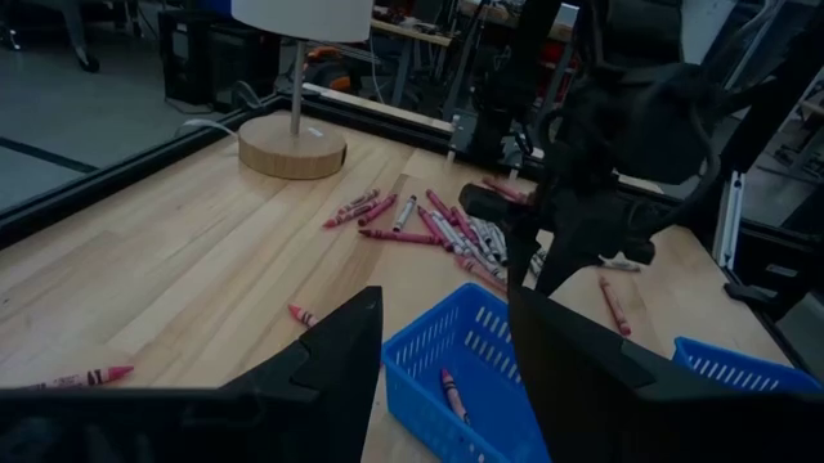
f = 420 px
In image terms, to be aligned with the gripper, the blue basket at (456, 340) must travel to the left.
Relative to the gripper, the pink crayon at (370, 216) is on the left.
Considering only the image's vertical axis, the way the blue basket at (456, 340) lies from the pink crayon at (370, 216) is down.
